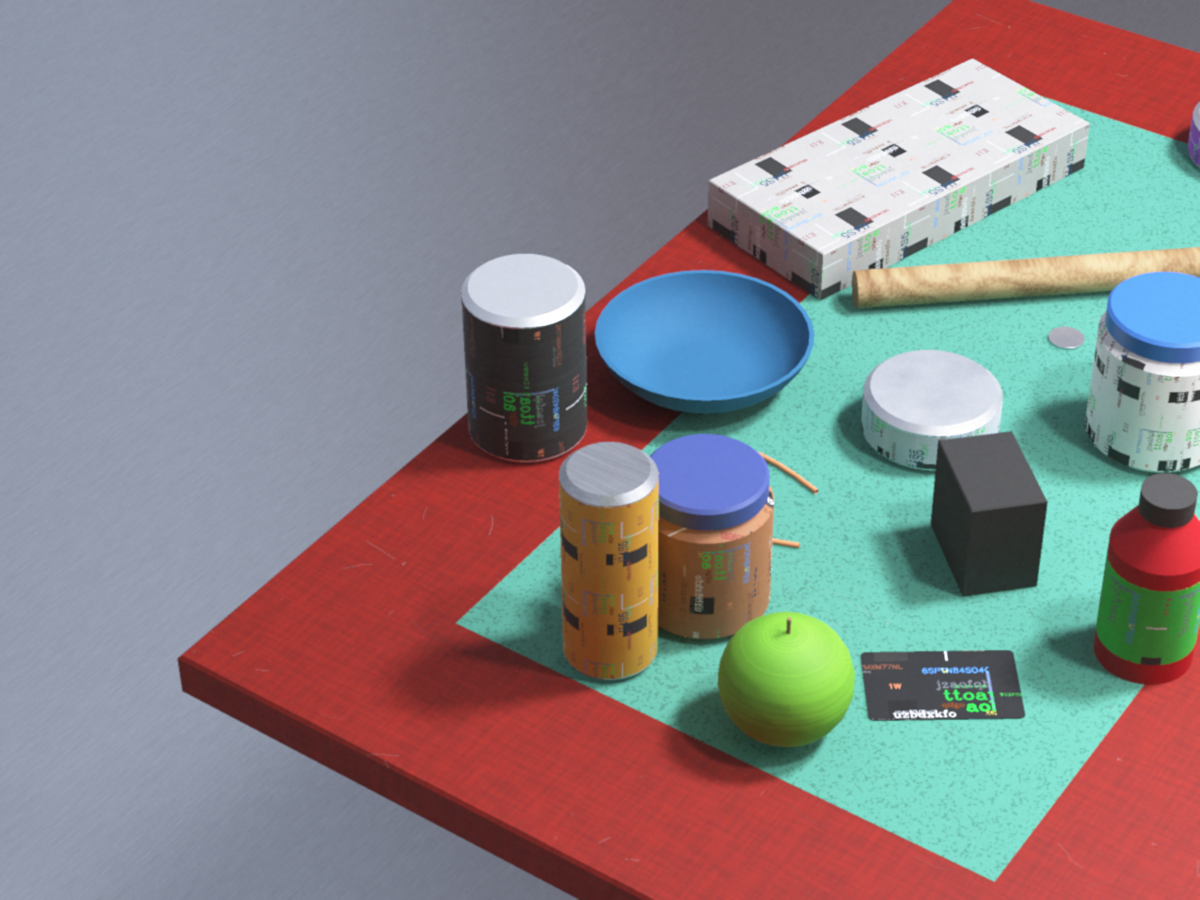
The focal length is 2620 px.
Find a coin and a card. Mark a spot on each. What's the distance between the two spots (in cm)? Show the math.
Coin: at (1066, 338), depth ≈ 169.7 cm
Card: at (941, 685), depth ≈ 144.9 cm
Offset across the image ≈ 23.2 cm
Depth offset = 169.7 − 144.9 = 24.8 cm
Straight-line distance = √(offset across the image² + depth offset²) = √(23.2² + 24.8²) = 34.0 cm
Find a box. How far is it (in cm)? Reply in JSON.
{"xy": [896, 177], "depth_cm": 178.0}
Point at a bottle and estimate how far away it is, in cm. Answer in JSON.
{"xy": [1152, 585], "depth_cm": 140.5}
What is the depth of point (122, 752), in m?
2.396
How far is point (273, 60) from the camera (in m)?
3.356
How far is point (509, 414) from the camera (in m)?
1.579
